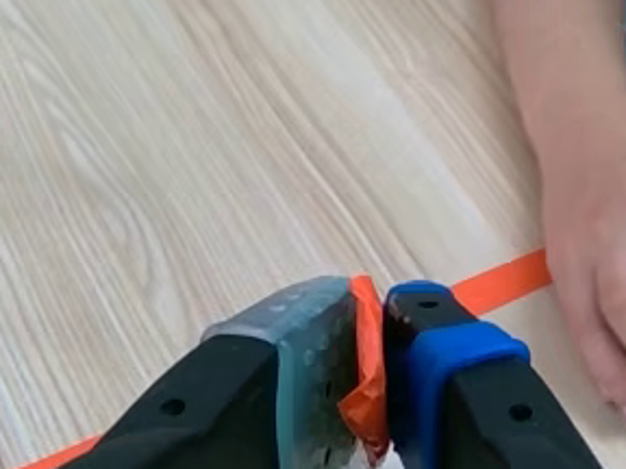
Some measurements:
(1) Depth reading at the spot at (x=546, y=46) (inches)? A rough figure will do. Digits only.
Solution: 18
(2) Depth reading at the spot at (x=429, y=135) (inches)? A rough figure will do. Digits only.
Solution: 18
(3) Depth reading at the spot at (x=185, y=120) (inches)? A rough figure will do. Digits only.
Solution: 18
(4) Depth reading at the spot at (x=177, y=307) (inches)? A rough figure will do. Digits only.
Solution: 15
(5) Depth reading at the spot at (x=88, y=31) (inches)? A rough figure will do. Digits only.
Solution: 19
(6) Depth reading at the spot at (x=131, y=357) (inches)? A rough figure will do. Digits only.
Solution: 14
